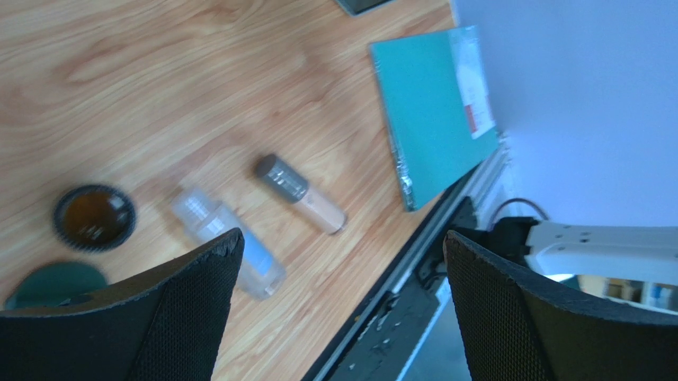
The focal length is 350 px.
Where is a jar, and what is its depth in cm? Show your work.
Pixel: (95, 217)
Edges: (94, 184), (94, 251)
Size in pixels = 251 - 184 = 67 px
Real size ≈ 4.4 cm
Depth = focal length · real size / size in pixels = 350 · 4.4 / 67 = 23.0 cm
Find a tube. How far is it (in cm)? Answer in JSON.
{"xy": [301, 192], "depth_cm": 33.8}
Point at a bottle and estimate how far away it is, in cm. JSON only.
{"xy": [256, 259], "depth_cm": 29.0}
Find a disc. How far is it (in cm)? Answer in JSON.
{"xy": [56, 284], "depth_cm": 22.9}
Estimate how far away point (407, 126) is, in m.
0.49
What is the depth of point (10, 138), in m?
0.21
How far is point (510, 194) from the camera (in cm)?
77.7
